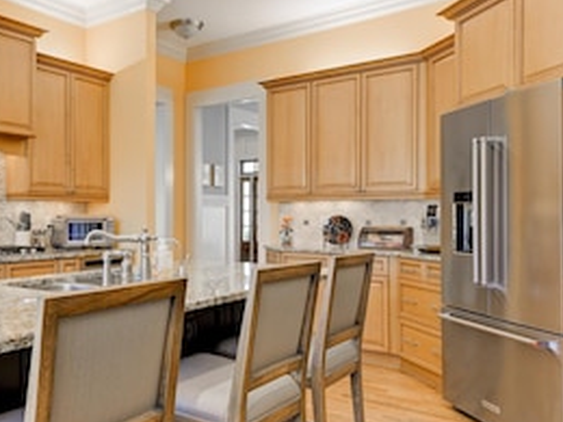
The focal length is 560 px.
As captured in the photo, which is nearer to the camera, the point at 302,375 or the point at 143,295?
the point at 143,295

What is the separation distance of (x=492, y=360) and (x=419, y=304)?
1036 mm

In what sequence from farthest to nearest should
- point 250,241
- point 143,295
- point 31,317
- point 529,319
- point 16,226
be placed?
1. point 250,241
2. point 16,226
3. point 529,319
4. point 31,317
5. point 143,295

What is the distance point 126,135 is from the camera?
4.72 metres

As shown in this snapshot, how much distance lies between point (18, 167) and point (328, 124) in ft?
8.84

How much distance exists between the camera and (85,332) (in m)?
0.99

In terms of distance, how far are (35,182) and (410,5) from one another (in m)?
3.47

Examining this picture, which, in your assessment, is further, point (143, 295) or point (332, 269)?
point (332, 269)

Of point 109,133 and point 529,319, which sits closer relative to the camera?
point 529,319

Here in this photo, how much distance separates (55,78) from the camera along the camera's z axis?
4293 millimetres

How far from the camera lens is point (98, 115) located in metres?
4.70

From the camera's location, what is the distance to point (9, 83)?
3.83 m

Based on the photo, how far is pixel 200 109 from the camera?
6.19 m

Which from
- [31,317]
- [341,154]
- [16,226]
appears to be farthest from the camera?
[341,154]

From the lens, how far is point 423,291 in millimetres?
4332

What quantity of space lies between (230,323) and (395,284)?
2366mm

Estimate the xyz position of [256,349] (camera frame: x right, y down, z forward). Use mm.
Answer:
(-89, 404, 1656)

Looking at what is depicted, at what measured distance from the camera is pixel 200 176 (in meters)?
6.13

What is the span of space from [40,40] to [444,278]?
3.62m

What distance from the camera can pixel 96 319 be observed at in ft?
3.31

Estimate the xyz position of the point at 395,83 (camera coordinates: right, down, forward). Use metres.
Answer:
(0.85, -1.04, 4.89)

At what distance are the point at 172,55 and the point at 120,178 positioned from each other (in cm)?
190

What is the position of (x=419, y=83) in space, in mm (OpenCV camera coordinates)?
(1005, -1006, 4784)
